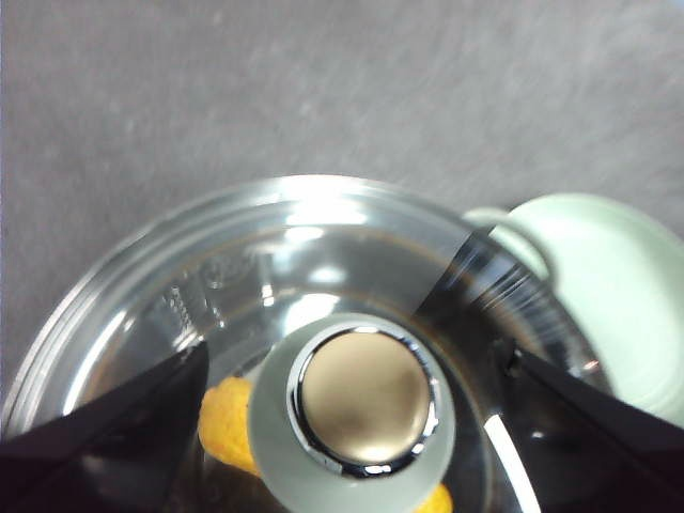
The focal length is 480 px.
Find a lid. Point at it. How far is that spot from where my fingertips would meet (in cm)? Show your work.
Where the fingertips would meet: at (349, 355), depth ≈ 13.3 cm
Lid: at (254, 264), depth ≈ 25.6 cm
Forward = object depth - fingertip depth = 25.6 - 13.3 = 12.3 cm
Right of the fingertips ≈ -5.0 cm
Down from the fingertips ≈ -2.3 cm
Straight-line distance = √(forward² + right² + down²) = √(12.3² + (-5.0)² + (-2.3)²) = 13.5 cm
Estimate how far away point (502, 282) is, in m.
0.24
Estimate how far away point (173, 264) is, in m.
0.23
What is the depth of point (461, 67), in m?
0.53
